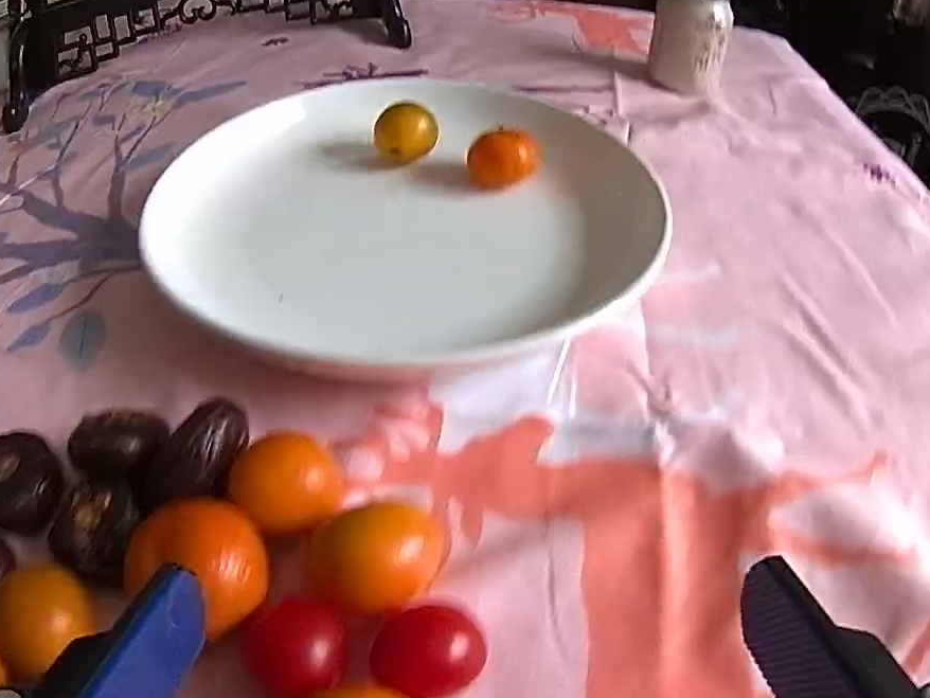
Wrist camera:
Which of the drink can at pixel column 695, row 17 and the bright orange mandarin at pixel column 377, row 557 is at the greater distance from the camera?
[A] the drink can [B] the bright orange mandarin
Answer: A
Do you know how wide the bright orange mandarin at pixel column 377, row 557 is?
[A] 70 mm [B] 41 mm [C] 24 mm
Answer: B
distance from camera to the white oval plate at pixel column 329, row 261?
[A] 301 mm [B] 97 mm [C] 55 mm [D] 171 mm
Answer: A
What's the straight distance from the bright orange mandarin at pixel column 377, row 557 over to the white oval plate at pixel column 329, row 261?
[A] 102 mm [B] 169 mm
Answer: B
